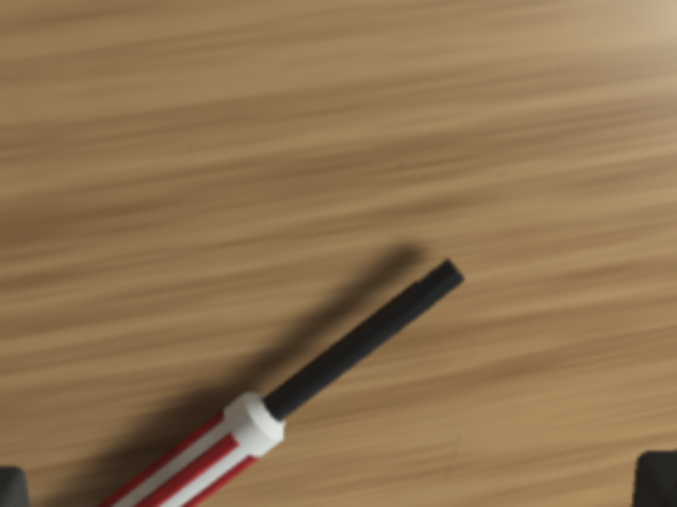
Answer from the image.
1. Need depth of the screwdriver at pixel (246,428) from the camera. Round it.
About 25 cm
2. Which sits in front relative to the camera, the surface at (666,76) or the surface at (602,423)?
The surface at (666,76)
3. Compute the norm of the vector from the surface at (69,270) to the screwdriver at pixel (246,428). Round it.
About 6 cm
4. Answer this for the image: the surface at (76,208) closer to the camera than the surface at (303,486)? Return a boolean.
True
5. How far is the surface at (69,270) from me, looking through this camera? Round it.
About 23 cm
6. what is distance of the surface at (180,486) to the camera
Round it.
About 25 cm
